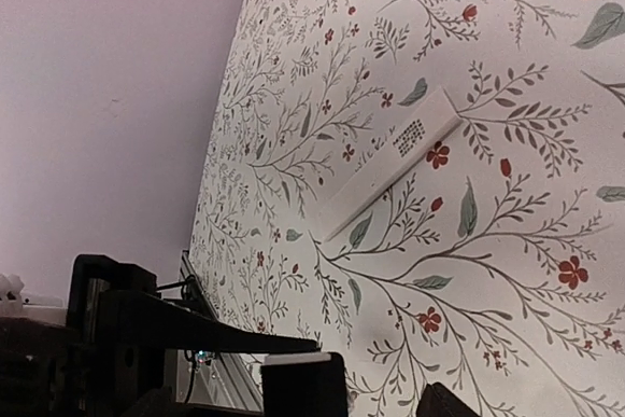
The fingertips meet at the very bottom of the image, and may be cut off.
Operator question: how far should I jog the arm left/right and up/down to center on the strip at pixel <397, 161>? right by 2.7 inches; up by 1.0 inches
